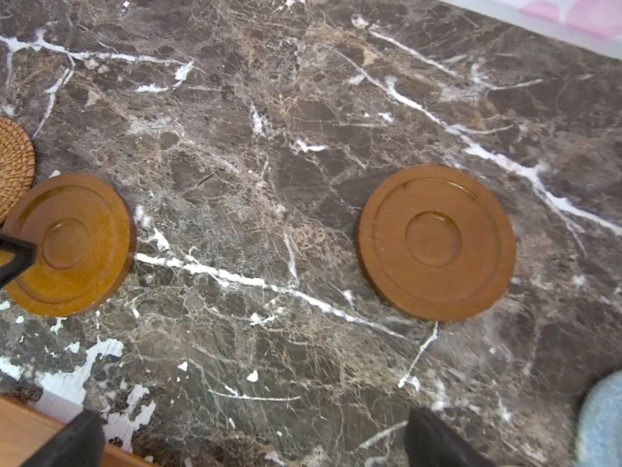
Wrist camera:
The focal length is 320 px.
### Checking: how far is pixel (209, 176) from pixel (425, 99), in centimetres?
About 19.2 cm.

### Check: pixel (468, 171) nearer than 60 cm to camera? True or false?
True.

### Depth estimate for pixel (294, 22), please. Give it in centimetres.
The camera is 30.4 cm from pixel (294, 22).

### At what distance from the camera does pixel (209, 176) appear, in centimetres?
The depth is 25.9 cm.

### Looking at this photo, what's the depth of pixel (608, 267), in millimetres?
Depth: 276 mm.

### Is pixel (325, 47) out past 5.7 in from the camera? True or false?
True.

